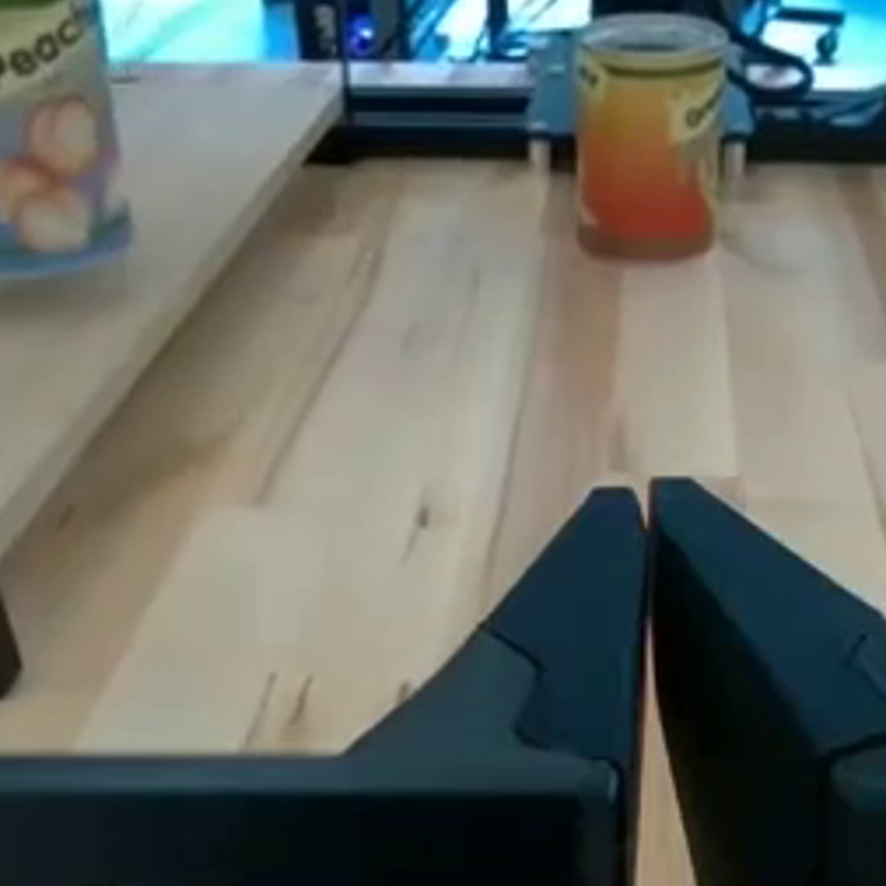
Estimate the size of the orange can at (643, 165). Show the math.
Real size ≈ 10.9 cm
Endpoints: (638, 258), (653, 16)
Apparent size = √((653 - 638)² + (258 - 16)²) = 242 px
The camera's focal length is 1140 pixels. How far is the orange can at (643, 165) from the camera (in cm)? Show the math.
Distance = focal length × real size / apparent size = 1140 × 10.9 / 242 = 51.3 cm
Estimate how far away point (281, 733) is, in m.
0.294
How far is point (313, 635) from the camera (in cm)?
32.4
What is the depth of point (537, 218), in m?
0.577
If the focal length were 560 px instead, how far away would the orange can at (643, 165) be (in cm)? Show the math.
Distance = focal length × real size / apparent size = 560 × 10.9 / 242 = 25.2 cm
